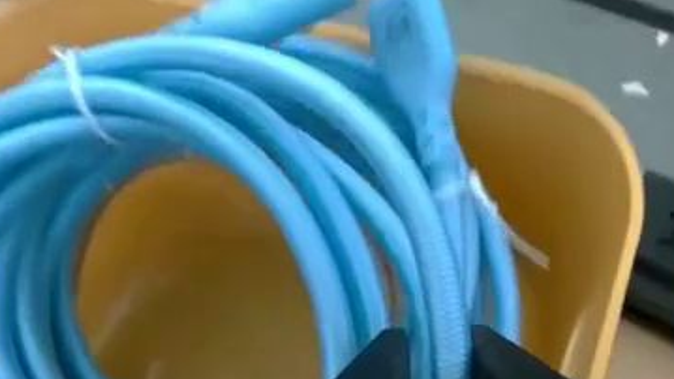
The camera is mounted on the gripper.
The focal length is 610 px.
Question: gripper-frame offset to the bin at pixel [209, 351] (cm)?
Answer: 6.5 cm left, 4.9 cm down and 8.2 cm forward in the gripper frame.

